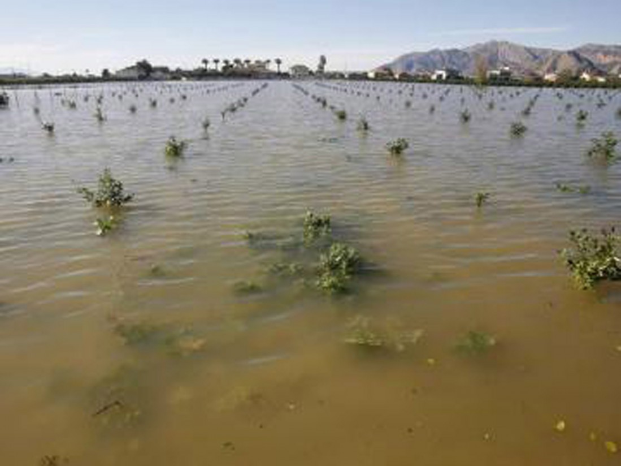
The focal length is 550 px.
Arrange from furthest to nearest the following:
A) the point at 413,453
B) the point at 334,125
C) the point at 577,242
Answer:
the point at 334,125 > the point at 577,242 > the point at 413,453

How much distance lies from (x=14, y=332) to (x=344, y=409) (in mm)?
4264

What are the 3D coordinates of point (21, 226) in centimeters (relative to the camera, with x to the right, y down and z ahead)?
(-568, -13, 1091)

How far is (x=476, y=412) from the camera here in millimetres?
5410

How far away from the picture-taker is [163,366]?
19.9ft

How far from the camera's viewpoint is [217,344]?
654cm

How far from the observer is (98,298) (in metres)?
7.74

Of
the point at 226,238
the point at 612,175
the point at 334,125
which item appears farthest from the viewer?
the point at 334,125

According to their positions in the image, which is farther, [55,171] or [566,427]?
[55,171]

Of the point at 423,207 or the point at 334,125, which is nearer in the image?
the point at 423,207

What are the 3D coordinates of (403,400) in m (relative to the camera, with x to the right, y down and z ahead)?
(0.93, 1.68, 5.59)

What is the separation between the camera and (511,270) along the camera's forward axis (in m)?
8.81

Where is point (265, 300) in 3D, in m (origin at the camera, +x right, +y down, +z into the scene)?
(-0.62, 0.93, 7.64)

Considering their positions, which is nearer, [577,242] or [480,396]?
[480,396]

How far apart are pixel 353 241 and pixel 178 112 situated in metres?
32.7

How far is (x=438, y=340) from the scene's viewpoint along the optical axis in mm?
6672

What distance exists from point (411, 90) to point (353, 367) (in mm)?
75354

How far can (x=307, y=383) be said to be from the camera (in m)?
5.88

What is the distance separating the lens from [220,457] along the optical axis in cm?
486

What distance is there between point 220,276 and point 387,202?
5629 millimetres

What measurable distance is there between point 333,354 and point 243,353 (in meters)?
1.04

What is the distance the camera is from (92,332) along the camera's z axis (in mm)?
6812

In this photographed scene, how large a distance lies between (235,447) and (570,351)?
4.06 m
